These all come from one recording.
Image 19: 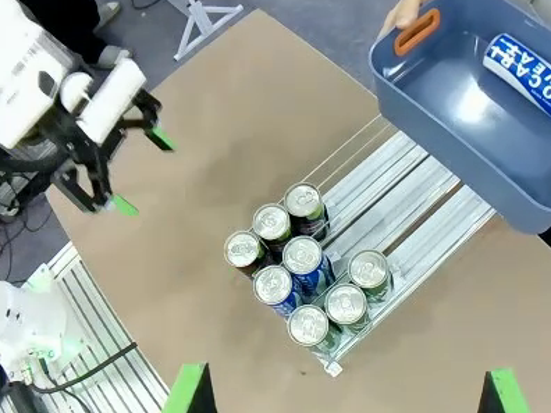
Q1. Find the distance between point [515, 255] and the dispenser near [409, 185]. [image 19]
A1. 20.2 cm.

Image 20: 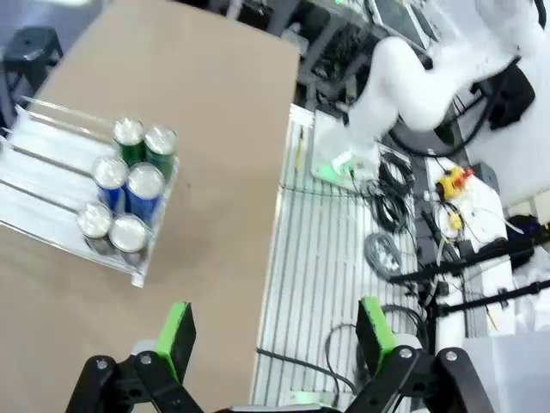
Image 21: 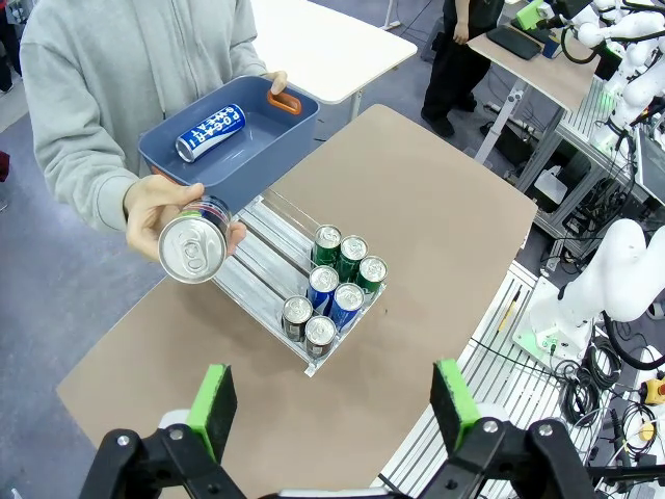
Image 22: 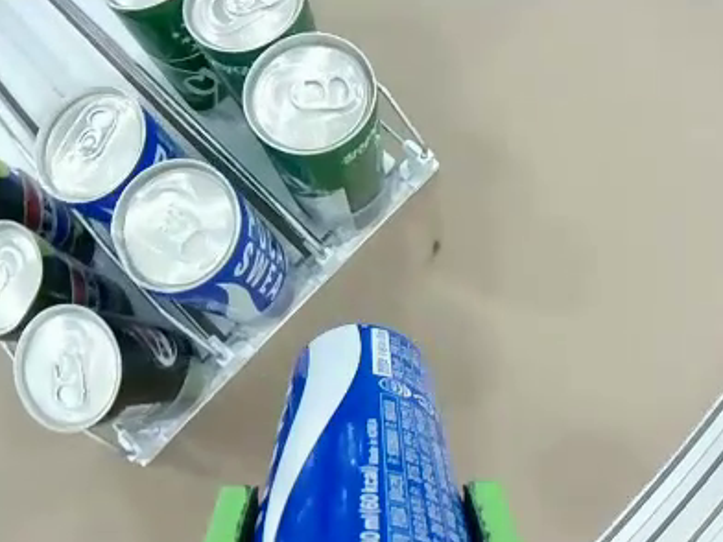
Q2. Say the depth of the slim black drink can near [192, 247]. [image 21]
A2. 28.0 cm.

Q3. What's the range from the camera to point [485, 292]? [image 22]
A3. 37.5 cm.

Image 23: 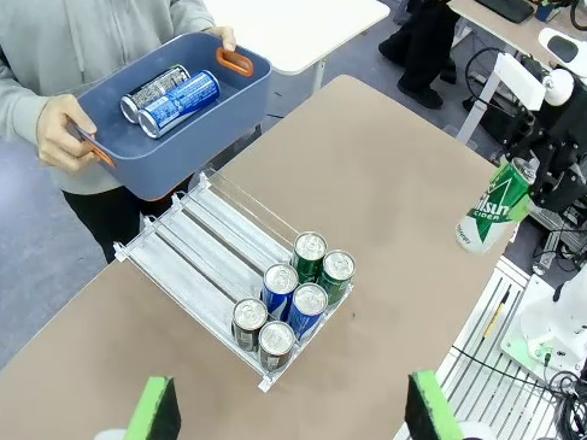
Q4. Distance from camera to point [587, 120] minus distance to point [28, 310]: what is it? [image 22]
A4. 12.9 cm.

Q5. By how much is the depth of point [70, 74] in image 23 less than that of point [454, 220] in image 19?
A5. 12.6 cm.

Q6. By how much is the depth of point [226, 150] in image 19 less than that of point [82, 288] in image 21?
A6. 67.7 cm.

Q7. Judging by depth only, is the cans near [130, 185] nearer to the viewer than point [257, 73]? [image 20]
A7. Yep.

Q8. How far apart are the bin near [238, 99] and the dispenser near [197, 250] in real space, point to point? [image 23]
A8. 31.2 cm.

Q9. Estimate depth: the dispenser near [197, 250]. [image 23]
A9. 80.2 cm.

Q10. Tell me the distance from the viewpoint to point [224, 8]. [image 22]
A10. 25.9 cm.

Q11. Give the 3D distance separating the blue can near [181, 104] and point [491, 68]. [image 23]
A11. 299.2 cm.

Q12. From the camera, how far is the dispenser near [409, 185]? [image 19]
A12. 78.4 cm.

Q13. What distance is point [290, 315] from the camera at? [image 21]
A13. 62.4 cm.

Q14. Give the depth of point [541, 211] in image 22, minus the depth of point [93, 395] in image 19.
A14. -55.4 cm.

